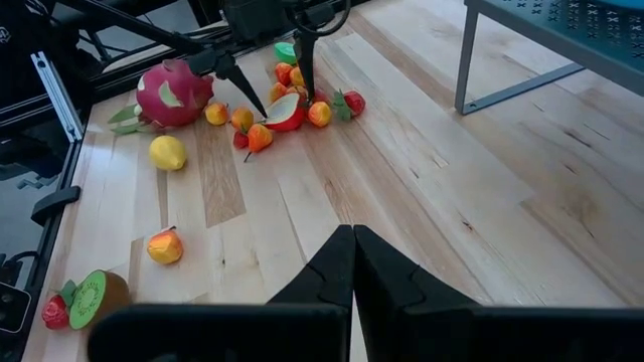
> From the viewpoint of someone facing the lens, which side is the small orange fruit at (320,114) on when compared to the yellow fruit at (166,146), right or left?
Left
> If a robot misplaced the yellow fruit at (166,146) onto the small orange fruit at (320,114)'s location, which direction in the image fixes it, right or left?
Left
